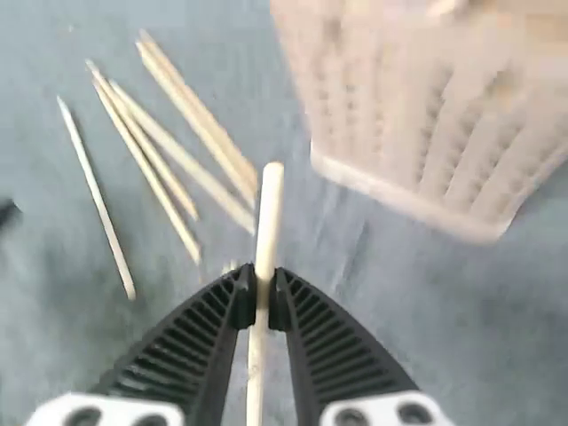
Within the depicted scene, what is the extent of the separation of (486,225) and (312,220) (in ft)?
0.37

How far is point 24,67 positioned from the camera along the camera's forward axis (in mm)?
423

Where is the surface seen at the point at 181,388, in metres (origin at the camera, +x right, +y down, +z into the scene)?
(-0.019, 0.036, 0.081)

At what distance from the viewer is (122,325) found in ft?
0.95

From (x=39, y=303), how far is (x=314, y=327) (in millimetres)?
293

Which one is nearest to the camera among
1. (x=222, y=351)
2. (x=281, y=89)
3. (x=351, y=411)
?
(x=351, y=411)

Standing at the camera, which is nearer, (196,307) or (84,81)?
(196,307)

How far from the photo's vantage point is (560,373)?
8.81 inches

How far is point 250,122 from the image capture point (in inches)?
12.99

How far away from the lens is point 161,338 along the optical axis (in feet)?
0.30

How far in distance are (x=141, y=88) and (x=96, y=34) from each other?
3.97 inches

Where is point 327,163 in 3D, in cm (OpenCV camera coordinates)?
(3.6, -3.3, 29.9)

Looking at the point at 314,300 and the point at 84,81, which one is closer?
the point at 314,300

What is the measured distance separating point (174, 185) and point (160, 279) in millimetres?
75

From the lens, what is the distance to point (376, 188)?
0.931 feet

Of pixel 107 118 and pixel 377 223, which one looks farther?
pixel 107 118

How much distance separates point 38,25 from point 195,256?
1.132 feet

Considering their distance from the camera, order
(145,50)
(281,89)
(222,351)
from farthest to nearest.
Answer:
(145,50) > (281,89) > (222,351)

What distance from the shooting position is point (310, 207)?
291 millimetres

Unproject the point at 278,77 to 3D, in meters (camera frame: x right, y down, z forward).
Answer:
(-0.001, -0.110, 0.339)

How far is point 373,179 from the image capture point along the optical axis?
0.28 meters

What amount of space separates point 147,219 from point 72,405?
25.6 cm

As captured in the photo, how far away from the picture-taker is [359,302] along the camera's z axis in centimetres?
26.1
